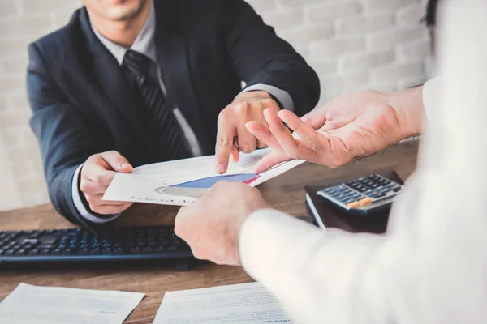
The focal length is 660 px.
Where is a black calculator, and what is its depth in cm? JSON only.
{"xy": [363, 193], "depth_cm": 99.1}
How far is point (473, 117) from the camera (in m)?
0.608
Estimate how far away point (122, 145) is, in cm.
113.8
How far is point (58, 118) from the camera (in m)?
1.133
